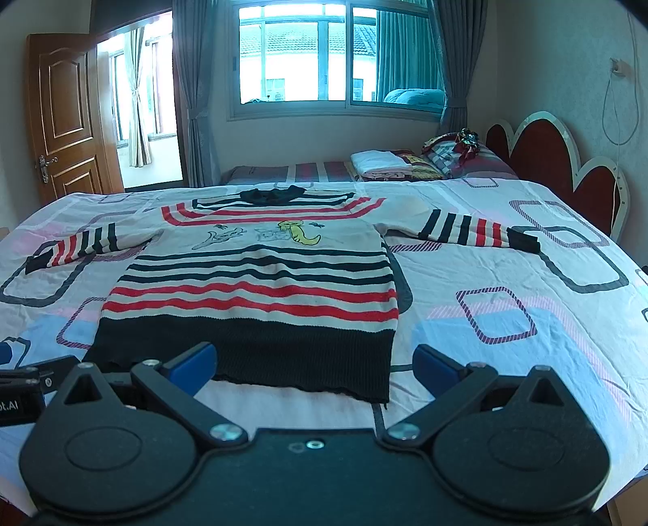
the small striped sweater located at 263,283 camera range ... 1.5 feet.
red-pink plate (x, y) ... Can't see any red-pink plate.
